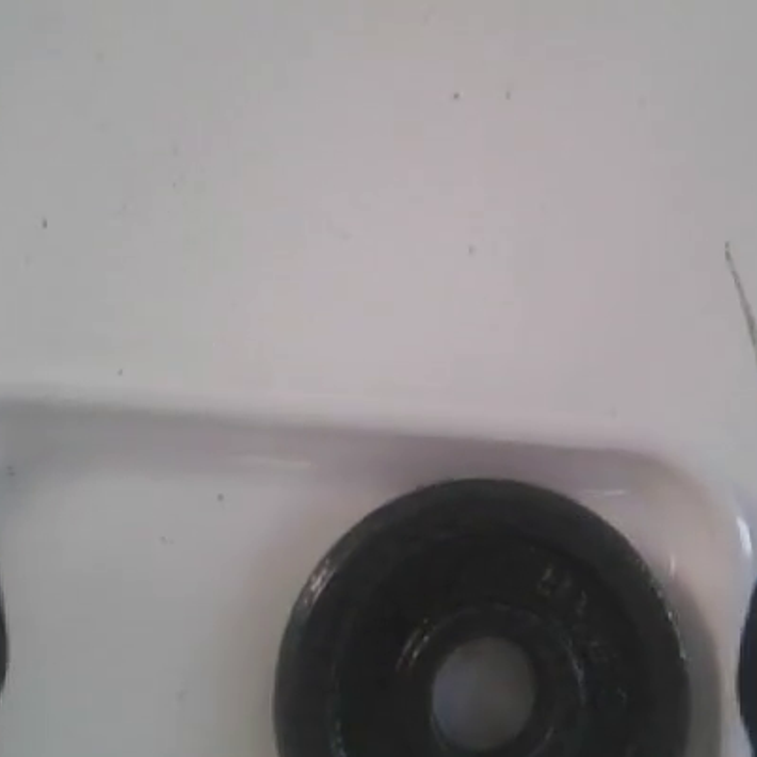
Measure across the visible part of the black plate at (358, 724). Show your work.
Actual size ≈ 9.4 cm
Opposite edges: (275, 691), (686, 691)
Apparent size = 686 - 275 = 411 px
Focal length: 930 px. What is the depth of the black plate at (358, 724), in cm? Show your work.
Distance from the camera = focal length · actual size / apparent size = 930 · 9.4 / 411 = 21.3 cm
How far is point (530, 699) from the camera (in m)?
0.217
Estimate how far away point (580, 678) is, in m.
0.211
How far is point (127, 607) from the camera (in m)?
0.216
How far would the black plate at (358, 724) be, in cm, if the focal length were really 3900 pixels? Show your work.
Distance from the camera = focal length · actual size / apparent size = 3900 · 9.4 / 411 = 89.2 cm
